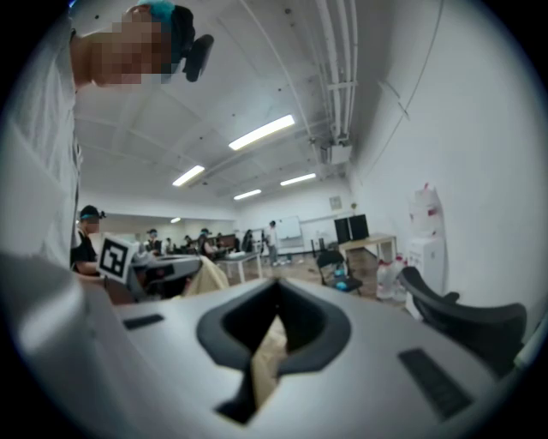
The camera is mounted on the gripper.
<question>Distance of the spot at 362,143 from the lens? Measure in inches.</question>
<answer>92.9in.</answer>
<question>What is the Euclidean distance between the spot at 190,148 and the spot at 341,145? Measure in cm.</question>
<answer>391.5cm.</answer>
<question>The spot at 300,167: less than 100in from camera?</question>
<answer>Nope.</answer>
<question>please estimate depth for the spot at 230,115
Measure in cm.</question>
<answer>226.8cm.</answer>
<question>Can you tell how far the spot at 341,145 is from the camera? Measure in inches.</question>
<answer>103.3in.</answer>
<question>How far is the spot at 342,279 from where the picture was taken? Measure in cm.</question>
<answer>150.5cm.</answer>
